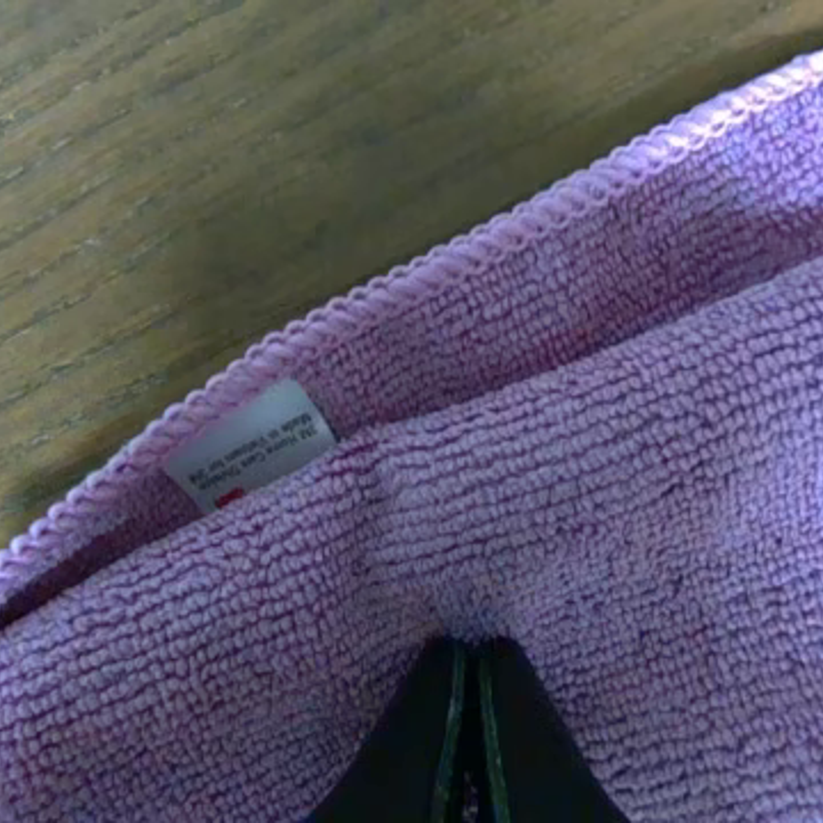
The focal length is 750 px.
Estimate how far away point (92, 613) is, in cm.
8.5
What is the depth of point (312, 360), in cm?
9.1
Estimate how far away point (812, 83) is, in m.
0.092
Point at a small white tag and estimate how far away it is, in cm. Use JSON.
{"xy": [270, 435], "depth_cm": 9.2}
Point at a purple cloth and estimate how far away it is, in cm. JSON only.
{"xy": [760, 410], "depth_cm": 8.3}
